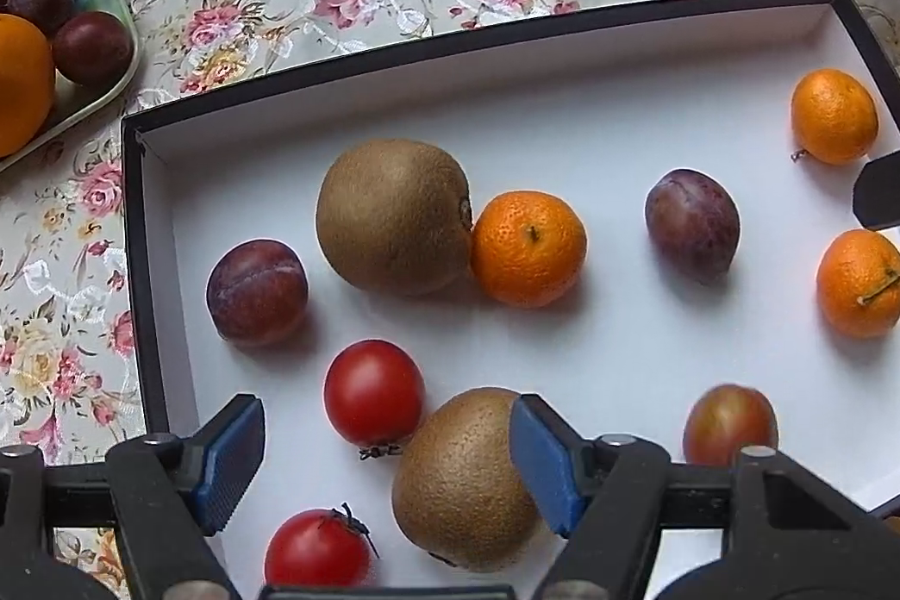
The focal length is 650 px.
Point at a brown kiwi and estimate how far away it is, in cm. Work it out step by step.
Location: (394, 215)
Edges: (316, 209), (471, 223)
Span in pixels = √((471 − 316)² + (223 − 209)²) = 156 px
Real span ≈ 5.2 cm
Distance = focal length × real span / span in pixels = 650 × 5.2 / 156 = 21.7 cm
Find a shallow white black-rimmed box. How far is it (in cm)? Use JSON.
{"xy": [581, 107], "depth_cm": 25.7}
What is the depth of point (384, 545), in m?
0.21
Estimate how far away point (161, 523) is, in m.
0.07
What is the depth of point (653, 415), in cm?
21.7
